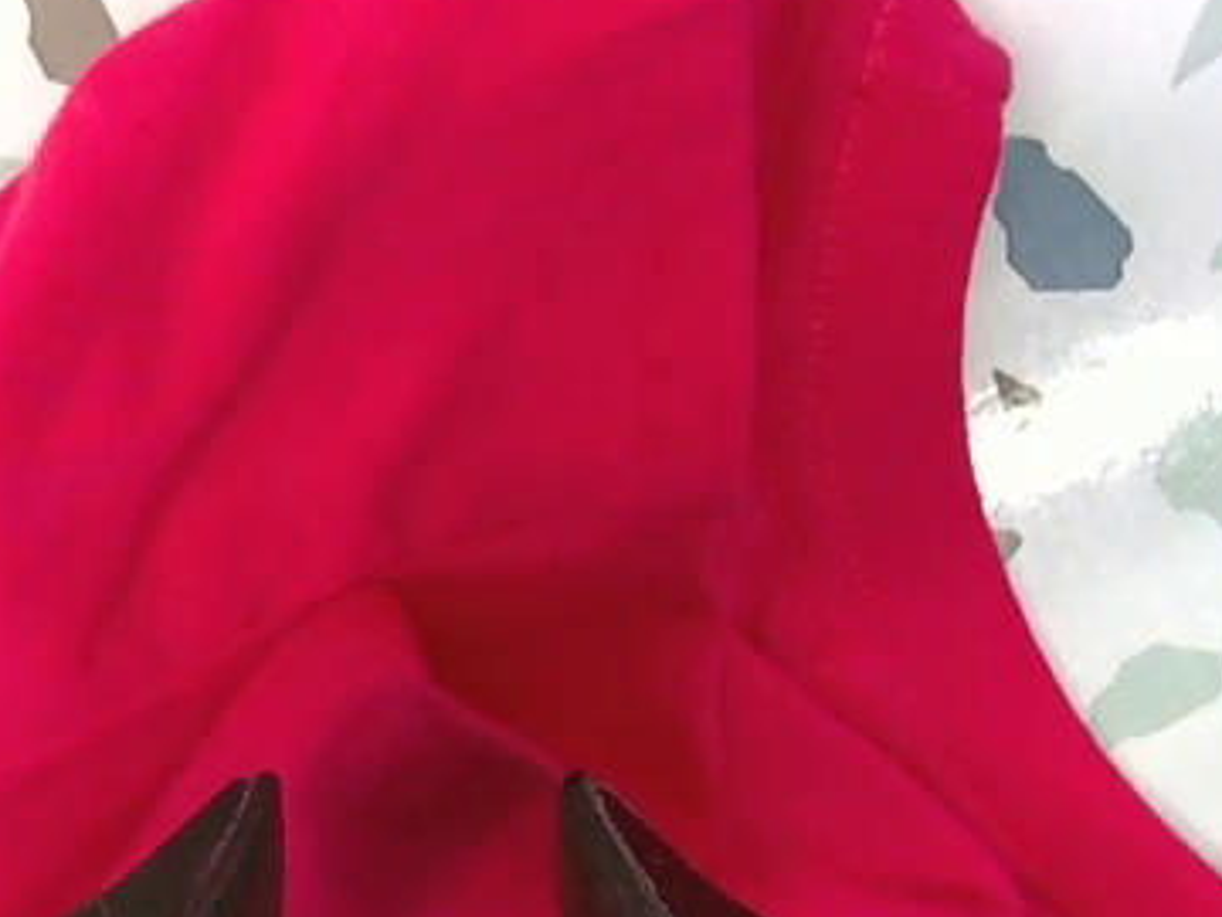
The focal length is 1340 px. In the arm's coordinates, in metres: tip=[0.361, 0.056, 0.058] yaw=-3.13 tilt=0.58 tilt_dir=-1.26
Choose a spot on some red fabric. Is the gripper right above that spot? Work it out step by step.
Red fabric: pixel (426, 409)
Spot straight below the gripper: (466, 702)
Offset right in the picture ≈ -0.005 m
Offset up in the picture ≈ 0.040 m
Picture right, in the arm's axes = (cos(yaw), sin(yaw)) = (cos(-3.13), sin(-3.13)) = (-1.000, -0.012)
Picture up, in the arm's axes = (-sin(yaw), cos(yaw)) = (0.012, -1.000)
Move = offset right · picture right + offset up · picture up = -0.005 · (-1.000, -0.012) + 0.040 · (0.012, -1.000) = (0.005, -0.040) m
New position = tip + move = (0.361, 0.056) + (0.005, -0.040) = (0.366, 0.016) m
Length of the move = √(0.005² + (-0.040)²) = 0.040 m
Lined up (within 0.02 m)? 0.040 ≥ 0.02, so no
